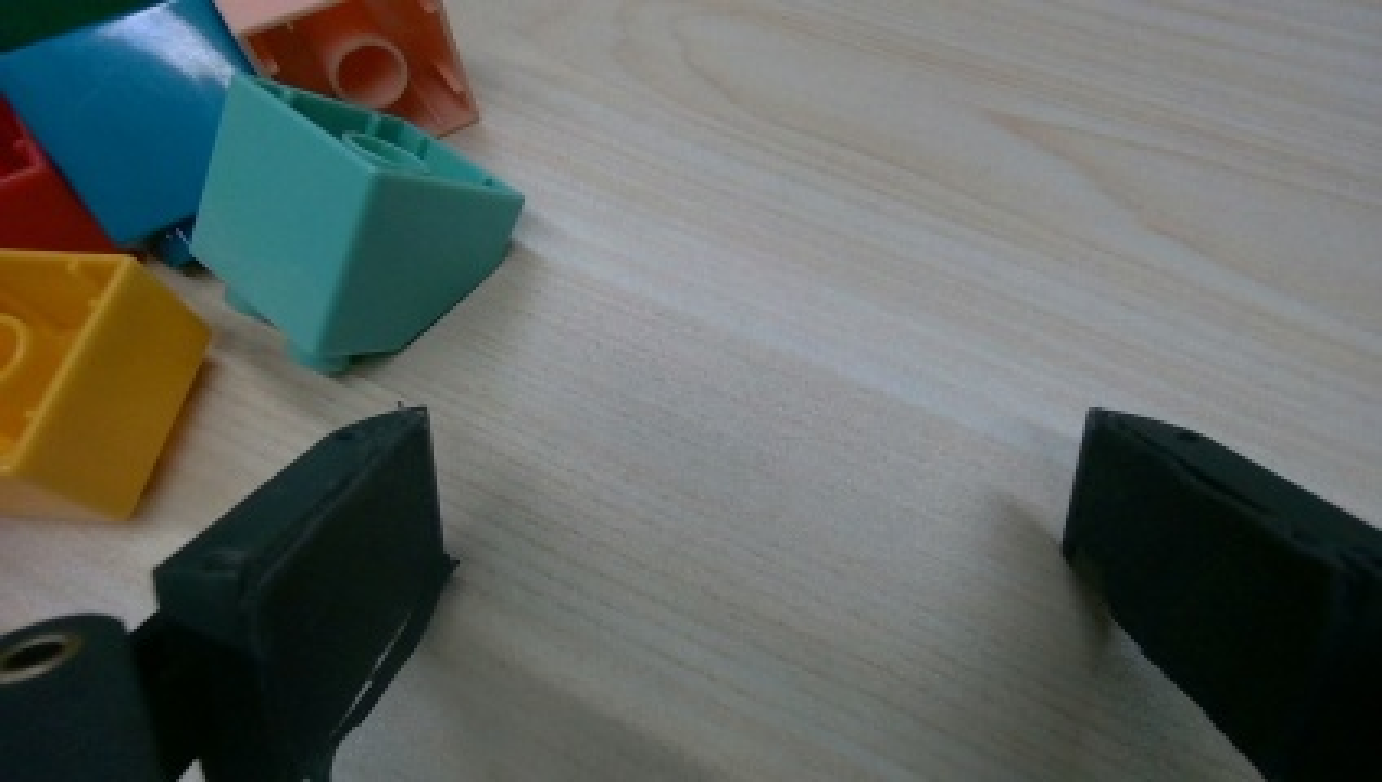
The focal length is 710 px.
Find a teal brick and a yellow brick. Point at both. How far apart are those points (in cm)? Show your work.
Teal brick: pixel (350, 229), depth ~ 9.4 cm
Yellow brick: pixel (73, 382), depth ~ 8.7 cm
Difference across the image ~ 3.7 cm
Depth difference = 9.4 - 8.7 = 0.7 cm
Straight-line distance = sqrt(difference across the image**2 + depth difference**2) = sqrt(3.7**2 + 0.7**2) = 3.8 cm
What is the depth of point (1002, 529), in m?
0.101
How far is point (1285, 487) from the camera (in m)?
0.066
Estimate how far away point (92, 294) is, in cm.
9.7
